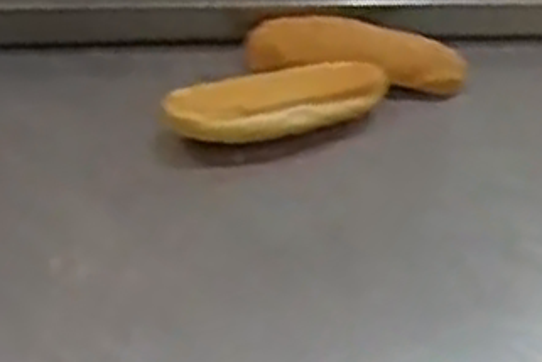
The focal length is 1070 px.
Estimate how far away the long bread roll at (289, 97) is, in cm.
84.3
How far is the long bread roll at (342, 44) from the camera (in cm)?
88.6
